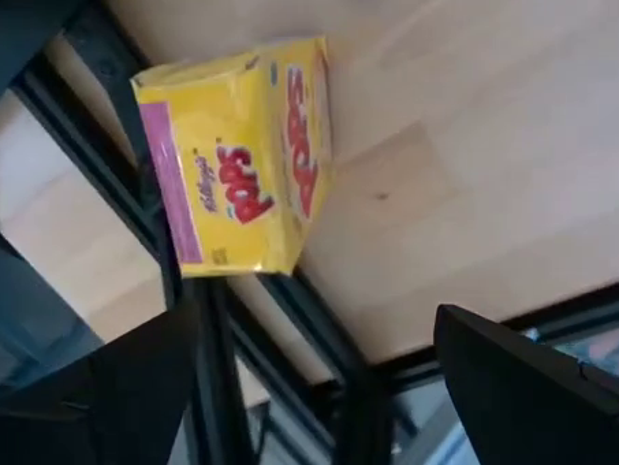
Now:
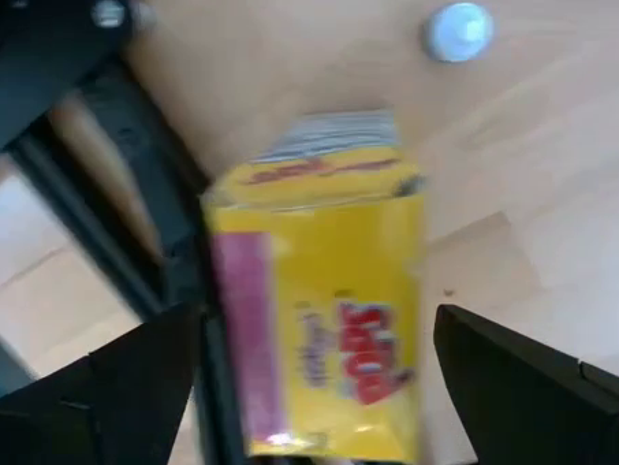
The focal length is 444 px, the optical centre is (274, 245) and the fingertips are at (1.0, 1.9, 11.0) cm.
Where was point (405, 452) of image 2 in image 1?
[276, 262]
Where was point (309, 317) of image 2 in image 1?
[199, 160]
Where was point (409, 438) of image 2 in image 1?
[278, 252]
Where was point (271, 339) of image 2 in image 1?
[179, 179]
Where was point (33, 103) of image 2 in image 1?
[28, 41]
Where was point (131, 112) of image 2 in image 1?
[108, 47]
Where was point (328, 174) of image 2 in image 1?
[210, 62]
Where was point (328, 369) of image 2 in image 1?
[216, 198]
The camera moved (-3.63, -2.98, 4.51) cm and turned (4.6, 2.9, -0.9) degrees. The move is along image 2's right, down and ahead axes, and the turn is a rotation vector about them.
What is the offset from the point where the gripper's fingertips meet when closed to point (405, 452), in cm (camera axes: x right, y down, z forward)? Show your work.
In image 1: (276, 262)
Lens distortion: small
Corrected for the turn = (276, 262) rotated by (-4.6, -2.9, 0.9) degrees = (253, 298)
Parallax in y = 298 - 452 = -154 px
Pixels from centre = 298 - 245 = 53 px
Depth = (focal length * move down - pixels from centre * move ahead) / parallax = (444 * (-2.98) - 53 * 4.51) / (-154) = (-1323.12 - 239.03) / (-154) = -1562.15 / (-154) = 10.1 cm
Right of the camera = (x - centre x) * depth / focal length = (405 - 274) * 10.1 / 444 = 3.0 cm
Down from the camera = (y - centre y) * depth / focal length = (452 - 245) * 10.1 / 444 = 4.7 cm
From the fingertips = (right, down, depth) - fingertips = (3.0, 4.7, 10.1) - (1.0, 1.9, 11.0) = (2.0, 2.8, -0.9) cm
Is that point where the fingertips would close? no
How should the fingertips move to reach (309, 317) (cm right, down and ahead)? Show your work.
In image 1: (199, 160)
Lens distortion: small
Corrected for the turn = (199, 160) rotated by (-4.6, -2.9, 0.9) degrees = (178, 194)
Parallax in x = 178 - 309 = -131 px
Pixels from centre = 178 - 274 = -96 px
Depth = (focal length * move right - pixels from centre * move ahead) / parallax = (444 * (-3.63) - (-96) * 4.51) / (-131) = (-1611.72 - (-432.96)) / (-131) = -1178.76 / (-131) = 9.0 cm
Right of the camera = (x - centre x) * depth / focal length = (309 - 274) * 9.0 / 444 = 0.7 cm
Down from the camera = (y - centre y) * depth / focal length = (317 - 245) * 9.0 / 444 = 1.5 cm
From the fingertips = (right, down, depth) - fingertips = (0.7, 1.5, 9.0) - (1.0, 1.9, 11.0) = (-0.3, -0.4, -2.0) cm
Is that point where the fingertips would close? maybe
